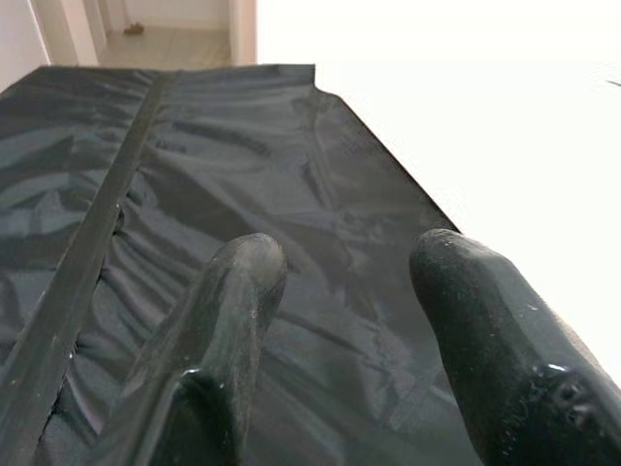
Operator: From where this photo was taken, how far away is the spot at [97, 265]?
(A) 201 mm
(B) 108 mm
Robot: A
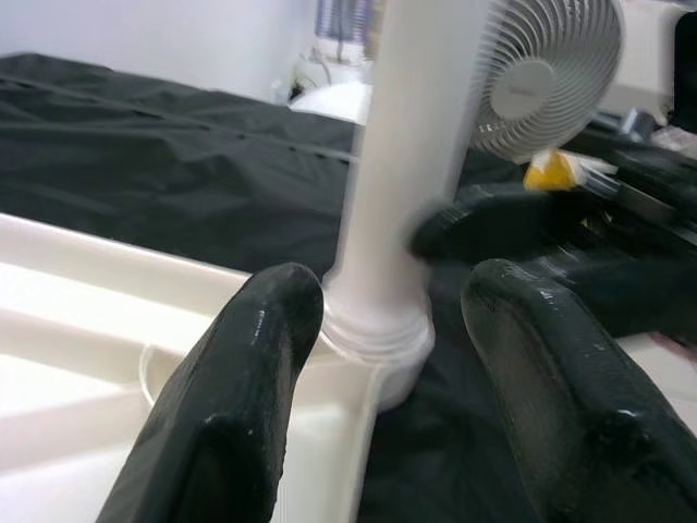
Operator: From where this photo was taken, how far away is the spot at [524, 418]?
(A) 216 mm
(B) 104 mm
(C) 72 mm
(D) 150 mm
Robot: C
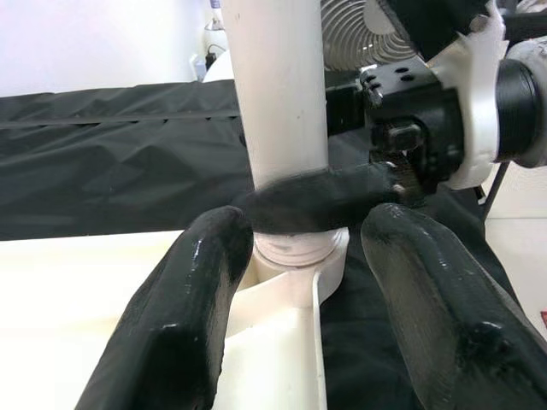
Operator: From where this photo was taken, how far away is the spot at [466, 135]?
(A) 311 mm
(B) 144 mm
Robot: B
